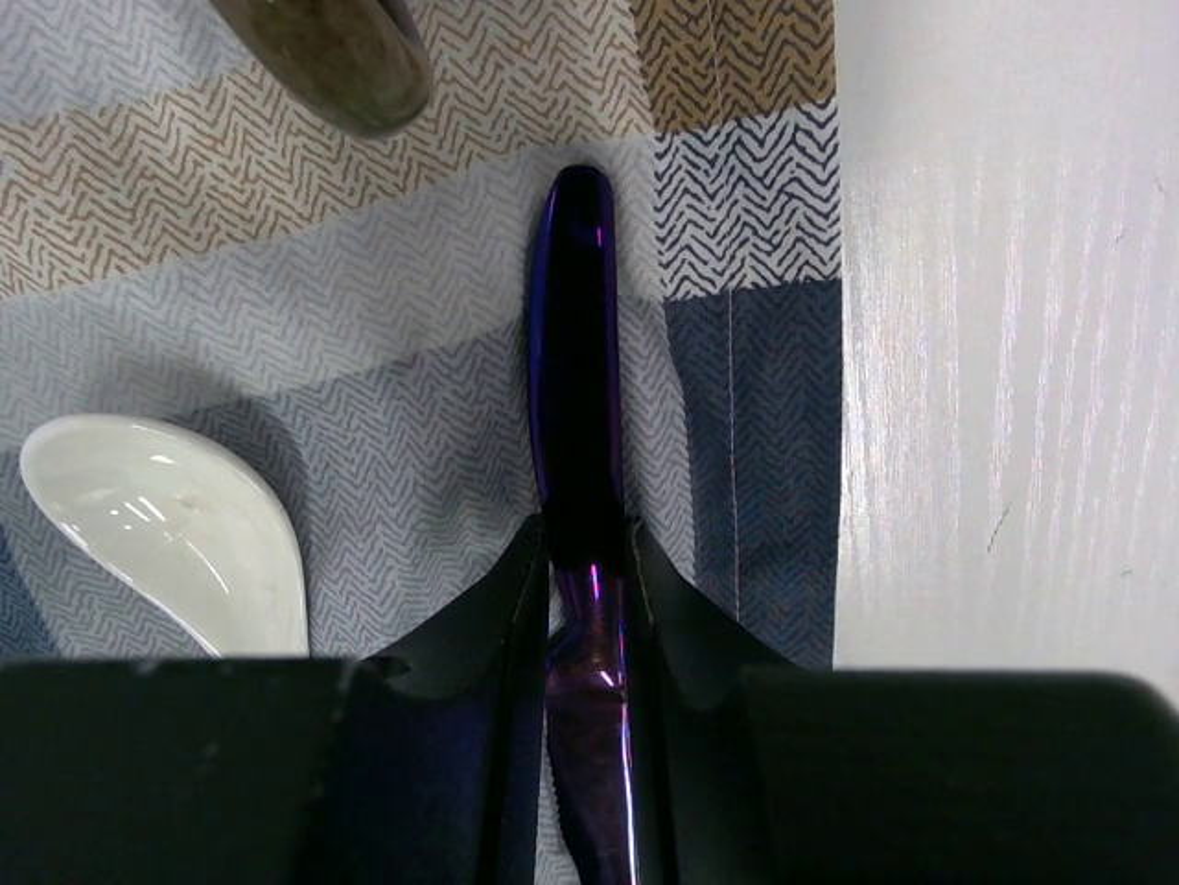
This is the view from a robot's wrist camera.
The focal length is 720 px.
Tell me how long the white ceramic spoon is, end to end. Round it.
0.06 m
